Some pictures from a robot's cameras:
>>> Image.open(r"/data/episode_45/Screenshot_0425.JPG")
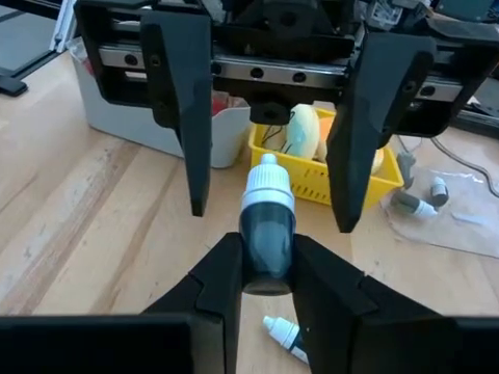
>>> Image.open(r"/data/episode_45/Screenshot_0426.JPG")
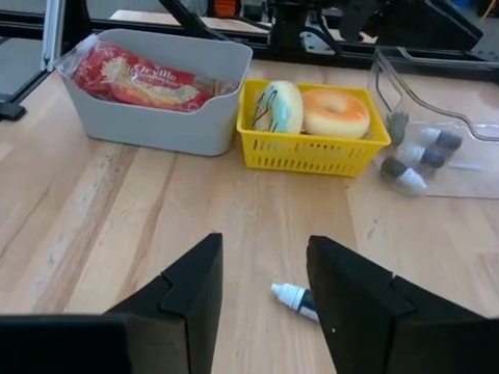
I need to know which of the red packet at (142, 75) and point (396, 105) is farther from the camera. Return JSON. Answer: {"answer": "red packet at (142, 75)"}
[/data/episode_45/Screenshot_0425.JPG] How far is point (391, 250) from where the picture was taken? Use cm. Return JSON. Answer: {"answer_cm": 33.9}
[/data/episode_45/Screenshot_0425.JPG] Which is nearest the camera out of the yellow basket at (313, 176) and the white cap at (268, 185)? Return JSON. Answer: {"answer": "white cap"}
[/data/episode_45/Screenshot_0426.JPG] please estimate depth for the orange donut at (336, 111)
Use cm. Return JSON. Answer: {"answer_cm": 36.0}
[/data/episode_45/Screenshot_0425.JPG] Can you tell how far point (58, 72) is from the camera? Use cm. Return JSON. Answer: {"answer_cm": 43.8}
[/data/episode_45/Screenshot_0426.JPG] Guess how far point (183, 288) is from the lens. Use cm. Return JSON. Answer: {"answer_cm": 6.7}
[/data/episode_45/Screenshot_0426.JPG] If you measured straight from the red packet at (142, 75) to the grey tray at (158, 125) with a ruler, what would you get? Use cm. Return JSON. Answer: {"answer_cm": 7.6}
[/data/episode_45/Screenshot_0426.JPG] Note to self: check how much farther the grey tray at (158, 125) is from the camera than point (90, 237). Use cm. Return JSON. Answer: {"answer_cm": 6.8}
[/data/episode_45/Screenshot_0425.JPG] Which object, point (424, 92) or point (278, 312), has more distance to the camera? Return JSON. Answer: {"answer": "point (278, 312)"}
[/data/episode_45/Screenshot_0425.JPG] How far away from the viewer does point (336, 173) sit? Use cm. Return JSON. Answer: {"answer_cm": 13.4}
